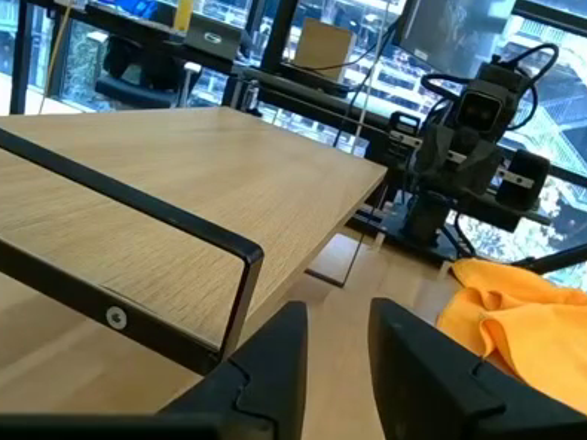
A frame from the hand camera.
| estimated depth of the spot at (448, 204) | 71 cm |
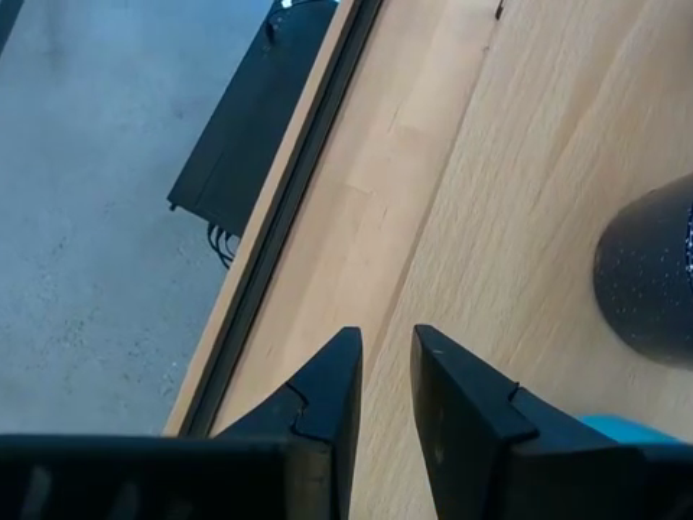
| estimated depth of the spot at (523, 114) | 25 cm |
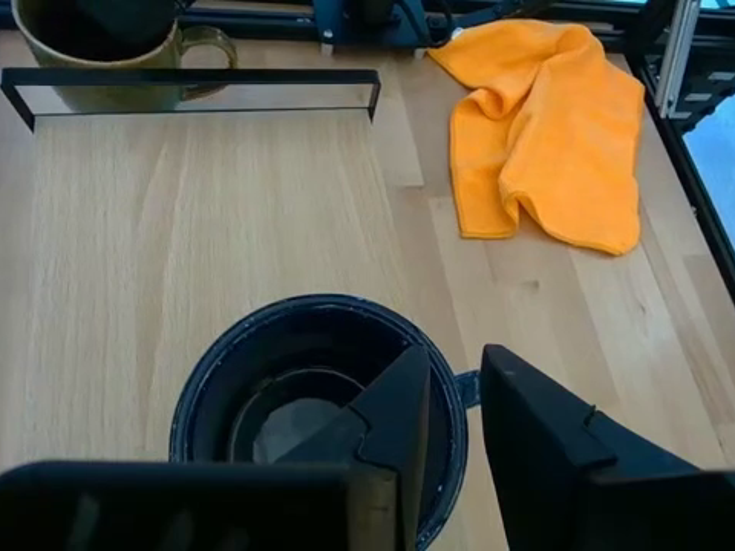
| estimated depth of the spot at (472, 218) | 50 cm |
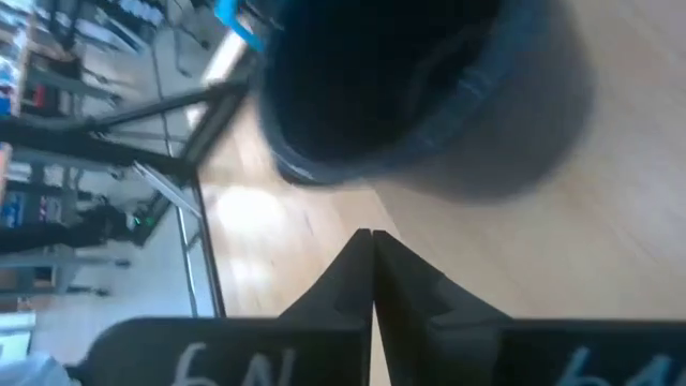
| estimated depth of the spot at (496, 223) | 29 cm |
